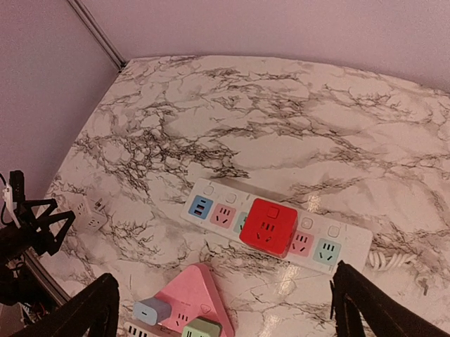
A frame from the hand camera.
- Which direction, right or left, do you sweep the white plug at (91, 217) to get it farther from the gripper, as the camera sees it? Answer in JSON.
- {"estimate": "left"}
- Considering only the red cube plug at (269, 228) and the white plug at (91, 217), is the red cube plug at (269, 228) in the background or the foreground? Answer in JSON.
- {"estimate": "the foreground"}
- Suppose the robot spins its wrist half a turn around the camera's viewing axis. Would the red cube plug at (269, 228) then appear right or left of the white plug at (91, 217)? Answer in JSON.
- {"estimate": "left"}
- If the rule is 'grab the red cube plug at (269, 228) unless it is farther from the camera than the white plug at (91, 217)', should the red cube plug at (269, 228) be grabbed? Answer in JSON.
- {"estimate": "yes"}
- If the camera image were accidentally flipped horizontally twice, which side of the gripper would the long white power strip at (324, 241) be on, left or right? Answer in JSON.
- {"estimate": "right"}
